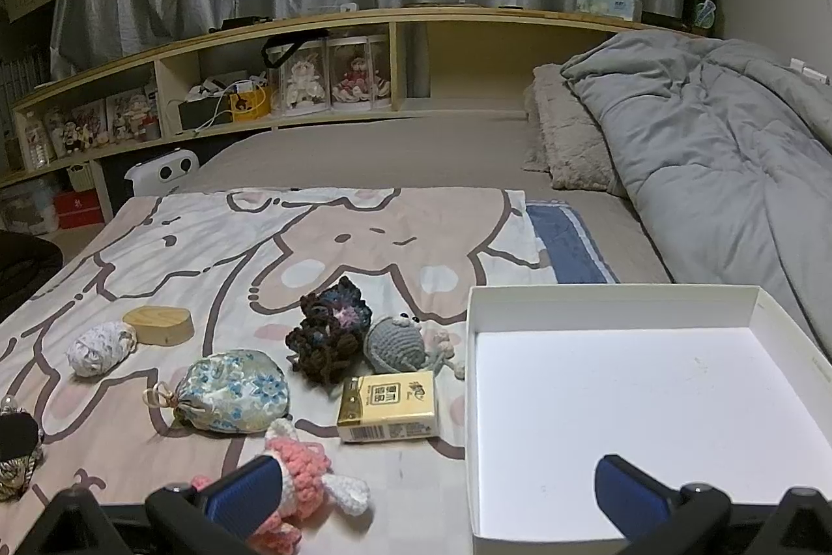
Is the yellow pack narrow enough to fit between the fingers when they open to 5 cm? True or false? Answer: False.
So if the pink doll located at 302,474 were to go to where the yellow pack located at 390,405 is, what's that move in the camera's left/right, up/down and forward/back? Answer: Right: 4.8 cm, up: 3.4 cm and forward: 7.4 cm.
